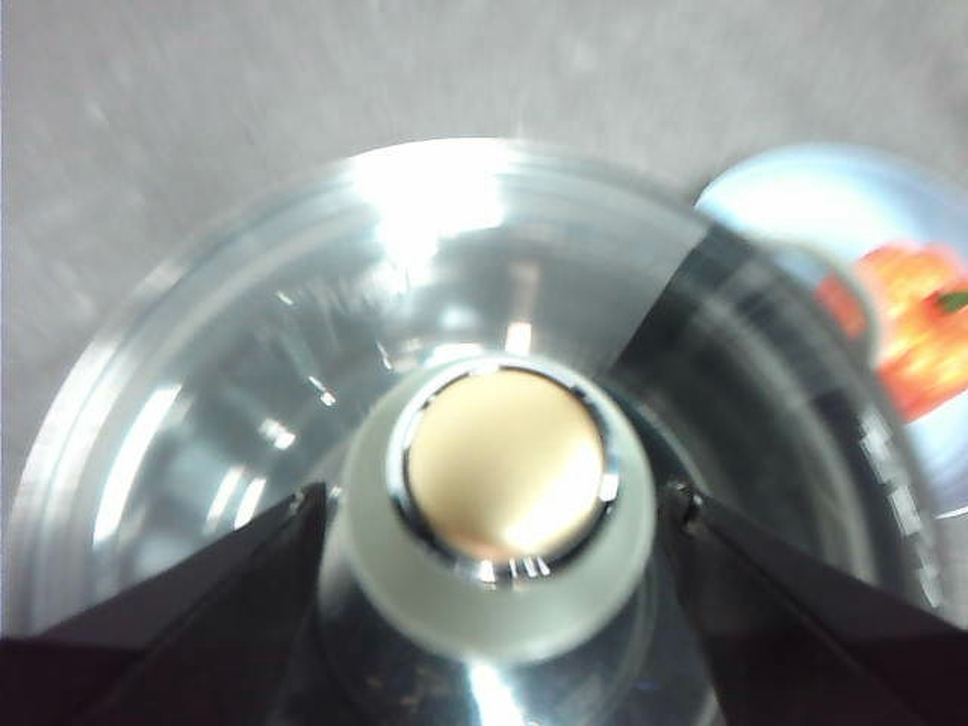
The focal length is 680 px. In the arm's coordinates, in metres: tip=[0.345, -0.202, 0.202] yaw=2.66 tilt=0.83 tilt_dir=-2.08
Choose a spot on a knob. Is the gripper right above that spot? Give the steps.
Knob: pixel (507, 484)
Where the gripper would land: (494, 502)
Offset right in the image: about 0.002 m
Offset up in the image: about 0.002 m
Image right, in the arm's axes = (cos(yaw), sin(yaw)) = (cos(2.66), sin(2.66)) = (-0.886, 0.463)
Image up, in the arm's axes = (-sin(yaw), cos(yaw)) = (-0.463, -0.886)
Move = offset right * image right + offset up * image up = 0.002 * (-0.886, 0.463) + 0.002 * (-0.463, -0.886) = (-0.003, -0.001) m
New position = tip + move = (0.345, -0.202) + (-0.003, -0.001) = (0.342, -0.203) m
Distance to move = sqrt((-0.003)^2 + (-0.001)^2) = 0.003 m
Lined up (within 0.02 m)? 0.003 < 0.02, so yes
